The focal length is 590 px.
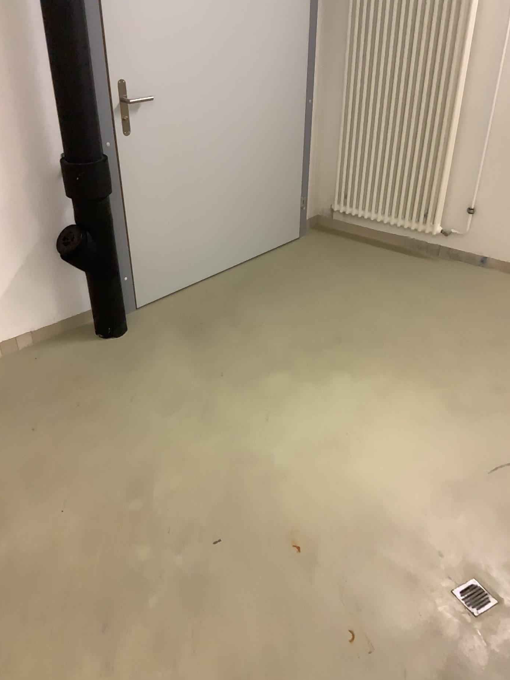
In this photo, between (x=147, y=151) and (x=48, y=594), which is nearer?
(x=48, y=594)

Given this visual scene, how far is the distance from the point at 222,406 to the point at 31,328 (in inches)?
40.2

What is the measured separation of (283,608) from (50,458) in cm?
100

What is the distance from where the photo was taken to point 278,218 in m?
3.69

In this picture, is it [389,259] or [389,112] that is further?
[389,259]

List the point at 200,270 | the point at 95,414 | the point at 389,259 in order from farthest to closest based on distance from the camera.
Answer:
the point at 389,259, the point at 200,270, the point at 95,414

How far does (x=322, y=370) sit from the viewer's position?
2600mm

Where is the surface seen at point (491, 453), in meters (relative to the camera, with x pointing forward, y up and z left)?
(2.14, -0.41, -0.85)

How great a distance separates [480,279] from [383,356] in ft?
3.46

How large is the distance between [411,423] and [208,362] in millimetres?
912

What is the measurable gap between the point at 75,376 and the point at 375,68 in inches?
92.7

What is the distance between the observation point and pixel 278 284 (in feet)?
10.9

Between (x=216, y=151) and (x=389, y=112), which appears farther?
(x=389, y=112)

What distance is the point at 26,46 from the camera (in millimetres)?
2251

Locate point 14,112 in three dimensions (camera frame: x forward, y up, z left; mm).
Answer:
(2316, 897, 948)

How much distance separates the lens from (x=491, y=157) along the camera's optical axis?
3201mm

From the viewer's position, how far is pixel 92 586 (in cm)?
168

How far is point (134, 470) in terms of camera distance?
2.07 m

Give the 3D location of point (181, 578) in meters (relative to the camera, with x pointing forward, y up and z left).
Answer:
(1.71, -0.69, 0.21)

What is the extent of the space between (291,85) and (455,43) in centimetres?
88

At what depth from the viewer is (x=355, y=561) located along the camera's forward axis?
176cm

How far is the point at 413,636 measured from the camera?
1.57m

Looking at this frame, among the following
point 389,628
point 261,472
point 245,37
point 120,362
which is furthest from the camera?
point 245,37
